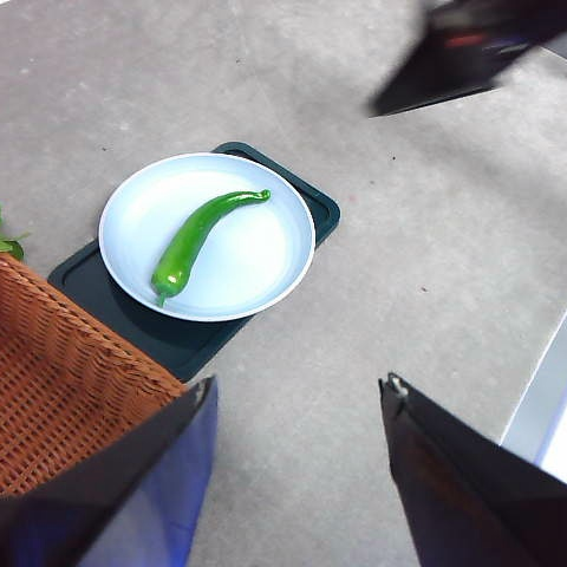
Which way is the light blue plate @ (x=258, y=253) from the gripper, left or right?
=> left
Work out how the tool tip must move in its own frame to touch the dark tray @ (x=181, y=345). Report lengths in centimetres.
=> left: 10.6; down: 14.3; forward: 31.5
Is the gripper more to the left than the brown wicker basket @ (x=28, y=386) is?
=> nope
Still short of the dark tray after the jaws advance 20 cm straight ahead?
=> yep
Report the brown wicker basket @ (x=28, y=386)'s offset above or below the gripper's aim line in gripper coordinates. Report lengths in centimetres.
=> down: 15.3
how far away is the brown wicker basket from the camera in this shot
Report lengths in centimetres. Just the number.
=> 42.3
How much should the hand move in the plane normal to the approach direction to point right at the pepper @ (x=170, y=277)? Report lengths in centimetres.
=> left: 11.9; down: 9.1
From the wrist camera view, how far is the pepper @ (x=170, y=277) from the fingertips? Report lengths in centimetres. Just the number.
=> 37.7
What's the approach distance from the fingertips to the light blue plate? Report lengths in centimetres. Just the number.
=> 40.5
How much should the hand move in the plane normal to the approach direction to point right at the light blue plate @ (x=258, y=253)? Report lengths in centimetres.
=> left: 4.5; down: 8.7
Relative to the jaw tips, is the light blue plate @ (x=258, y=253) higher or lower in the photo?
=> higher
